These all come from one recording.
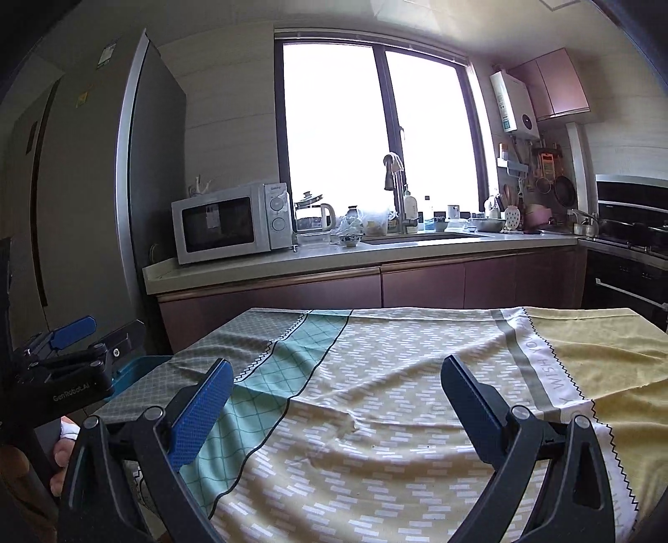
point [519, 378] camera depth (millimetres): 238
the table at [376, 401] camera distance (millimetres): 256
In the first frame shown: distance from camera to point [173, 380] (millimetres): 295
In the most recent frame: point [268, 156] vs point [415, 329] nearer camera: point [415, 329]
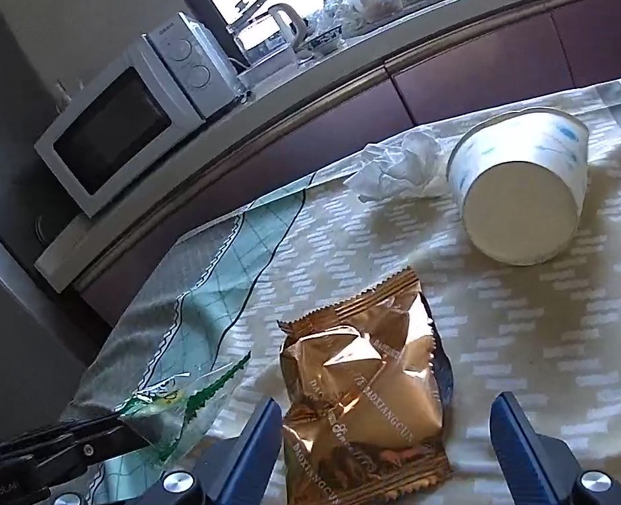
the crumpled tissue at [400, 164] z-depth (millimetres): 251
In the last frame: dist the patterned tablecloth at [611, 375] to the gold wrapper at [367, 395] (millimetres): 89
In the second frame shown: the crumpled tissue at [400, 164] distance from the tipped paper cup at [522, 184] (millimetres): 113
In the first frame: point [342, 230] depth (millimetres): 1242
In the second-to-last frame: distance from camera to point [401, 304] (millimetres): 826
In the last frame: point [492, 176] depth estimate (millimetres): 149
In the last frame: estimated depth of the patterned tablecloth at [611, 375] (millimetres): 105
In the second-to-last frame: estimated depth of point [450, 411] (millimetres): 219
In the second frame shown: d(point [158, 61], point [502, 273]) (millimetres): 790
